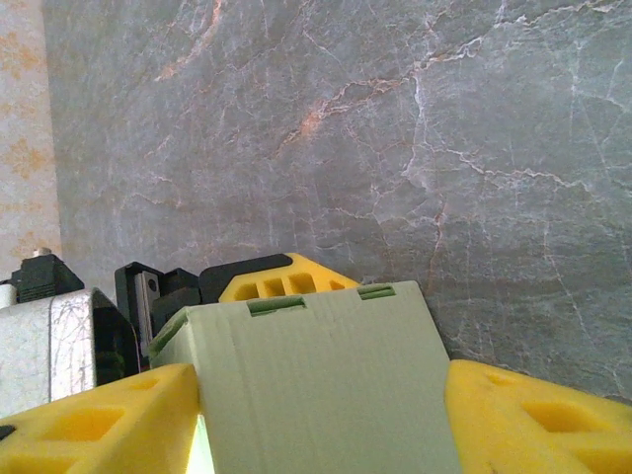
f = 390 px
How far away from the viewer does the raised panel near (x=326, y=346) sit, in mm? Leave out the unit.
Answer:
114
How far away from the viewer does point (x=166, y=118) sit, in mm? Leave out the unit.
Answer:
306
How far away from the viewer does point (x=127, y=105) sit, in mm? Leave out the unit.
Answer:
357
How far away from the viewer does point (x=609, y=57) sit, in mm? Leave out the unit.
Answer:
111
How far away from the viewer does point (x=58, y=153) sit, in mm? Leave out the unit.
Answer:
550
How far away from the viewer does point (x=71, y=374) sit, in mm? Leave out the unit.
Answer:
88
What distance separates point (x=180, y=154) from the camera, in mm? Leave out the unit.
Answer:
297
